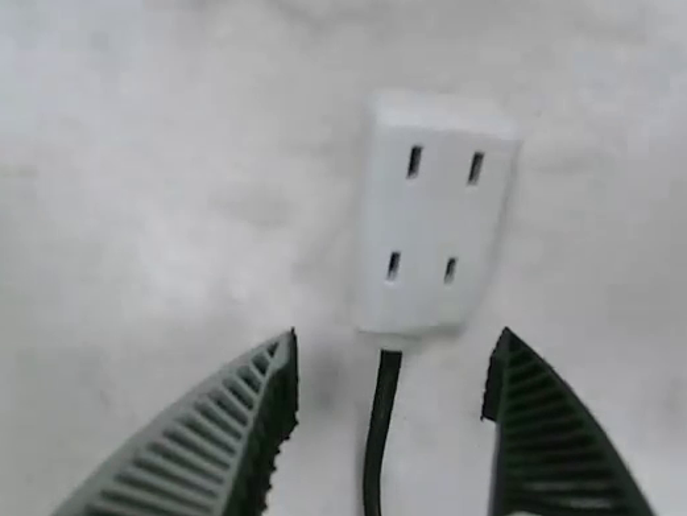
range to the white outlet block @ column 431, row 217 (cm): 12.6
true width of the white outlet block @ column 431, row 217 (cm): 3.1
